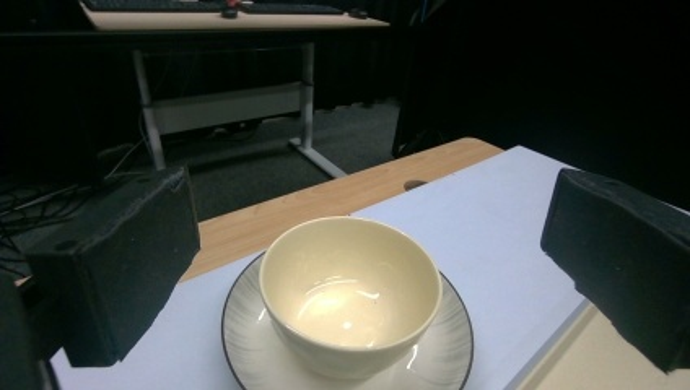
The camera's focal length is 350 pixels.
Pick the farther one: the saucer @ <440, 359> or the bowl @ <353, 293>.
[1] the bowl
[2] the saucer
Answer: 1
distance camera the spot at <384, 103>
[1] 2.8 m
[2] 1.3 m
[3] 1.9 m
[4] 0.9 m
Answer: 1
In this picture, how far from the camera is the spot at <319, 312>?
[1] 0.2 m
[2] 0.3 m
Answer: 2
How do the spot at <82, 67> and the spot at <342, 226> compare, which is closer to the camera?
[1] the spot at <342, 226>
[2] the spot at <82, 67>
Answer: 1
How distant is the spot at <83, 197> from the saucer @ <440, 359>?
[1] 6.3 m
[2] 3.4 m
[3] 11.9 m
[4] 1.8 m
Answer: 4
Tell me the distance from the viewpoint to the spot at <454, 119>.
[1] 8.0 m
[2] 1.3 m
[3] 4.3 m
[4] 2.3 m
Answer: 2
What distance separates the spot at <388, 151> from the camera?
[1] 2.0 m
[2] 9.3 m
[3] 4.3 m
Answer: 1
